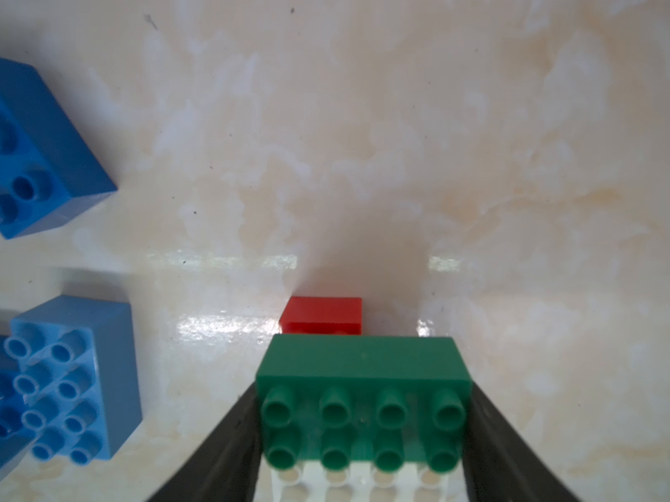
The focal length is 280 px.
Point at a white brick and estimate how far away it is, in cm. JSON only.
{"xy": [359, 482], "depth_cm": 8.9}
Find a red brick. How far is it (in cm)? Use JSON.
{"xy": [320, 315], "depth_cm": 11.0}
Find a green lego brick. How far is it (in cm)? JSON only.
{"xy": [362, 392], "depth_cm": 7.9}
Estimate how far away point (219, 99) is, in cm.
10.6
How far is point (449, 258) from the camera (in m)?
0.12
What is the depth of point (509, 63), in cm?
10.2
